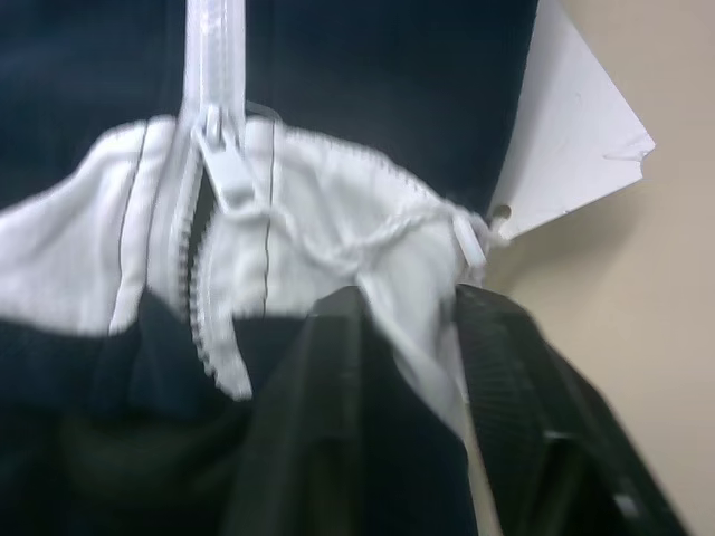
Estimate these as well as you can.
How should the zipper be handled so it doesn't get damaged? Hold the fabric steady and pull the zipper tab gently along the track, keeping loose cloth and string clear of the teeth.
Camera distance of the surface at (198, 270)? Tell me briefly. About 99 millimetres from the camera.
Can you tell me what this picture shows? A close-up of a dark and white fabric item with a white zipper and a white tag on a string, with dark gripper fingers at the white cloth, over a beige surface.
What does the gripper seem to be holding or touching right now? Bunched white fabric
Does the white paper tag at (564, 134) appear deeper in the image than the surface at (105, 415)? Yes.
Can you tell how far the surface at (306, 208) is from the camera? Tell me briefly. About 104 millimetres.
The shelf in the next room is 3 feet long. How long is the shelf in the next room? 3 feet
